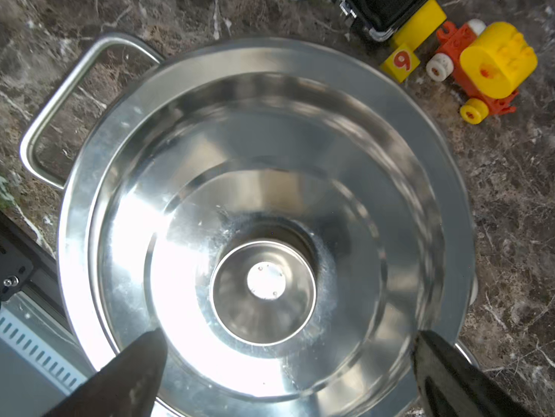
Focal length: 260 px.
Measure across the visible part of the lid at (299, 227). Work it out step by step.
Real size: about 25.2 cm
Edges: (59, 229), (471, 226)
Apparent size = sqrt((471 - 59)^2 + (229 - 226)^2) = 412 px
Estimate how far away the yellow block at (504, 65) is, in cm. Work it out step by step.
Real size: about 5.9 cm
Edges: (477, 38), (521, 82)
Apparent size = sqrt((521 - 477)^2 + (82 - 38)^2) = 62 px
Distance = focal length * real size / apparent size = 260 * 5.9 / 62 = 24.7 cm
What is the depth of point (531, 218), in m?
0.329
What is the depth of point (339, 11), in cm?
29.3
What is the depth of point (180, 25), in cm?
29.5
